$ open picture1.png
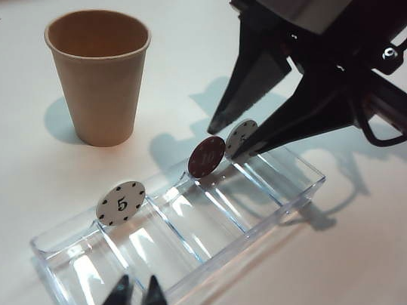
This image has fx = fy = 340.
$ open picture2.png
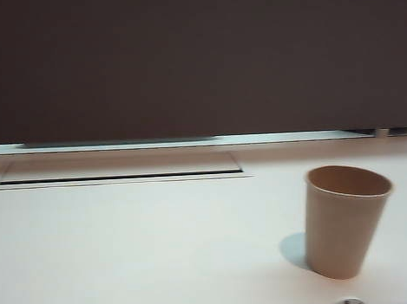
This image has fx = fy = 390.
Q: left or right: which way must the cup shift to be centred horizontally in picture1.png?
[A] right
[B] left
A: A
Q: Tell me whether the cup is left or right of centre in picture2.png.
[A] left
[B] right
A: B
